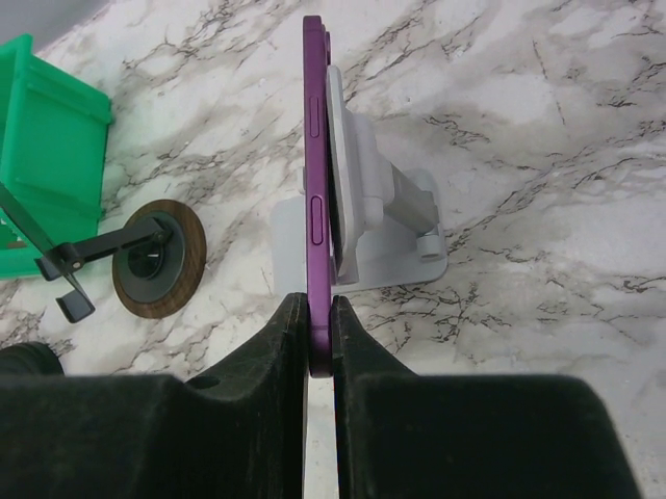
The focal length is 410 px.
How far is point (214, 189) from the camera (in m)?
0.309
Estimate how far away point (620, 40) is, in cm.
21.3
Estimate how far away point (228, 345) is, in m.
0.281
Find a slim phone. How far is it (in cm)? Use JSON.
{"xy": [315, 36], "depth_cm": 15.8}
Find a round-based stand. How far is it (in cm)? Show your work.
Location: (156, 274)
Opposite edges: (139, 315), (181, 204)
Size in pixels = sqrt((181 - 139)^2 + (315 - 204)^2) = 119 px
Real size: about 9.1 cm
Distance = focal length * real size / size in pixels = 410 * 9.1 / 119 = 31.4 cm
